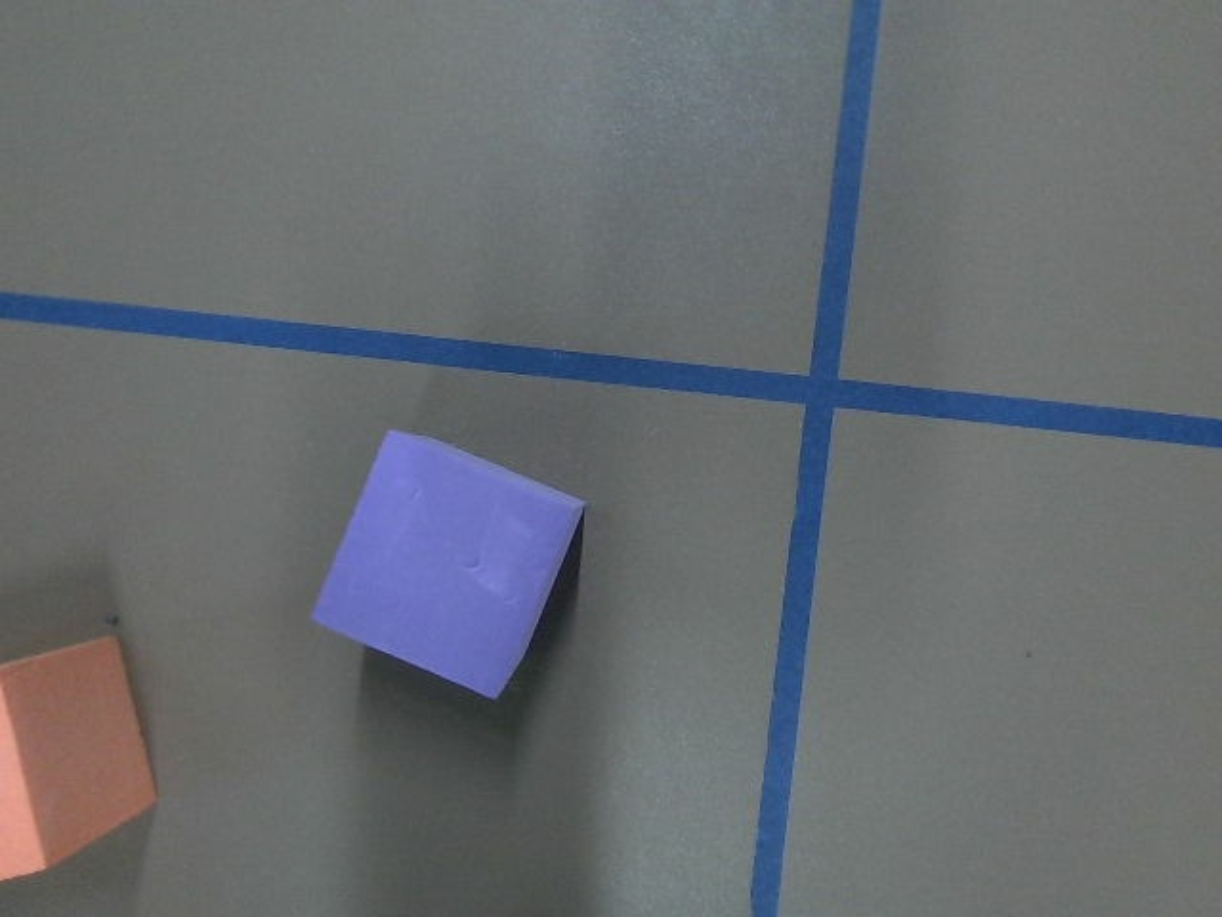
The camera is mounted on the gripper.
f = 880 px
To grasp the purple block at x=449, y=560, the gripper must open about 6 cm.
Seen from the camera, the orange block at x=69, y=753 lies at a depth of 29 cm.
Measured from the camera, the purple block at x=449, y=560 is 26 cm away.
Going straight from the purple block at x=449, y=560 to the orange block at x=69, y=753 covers 15 cm.
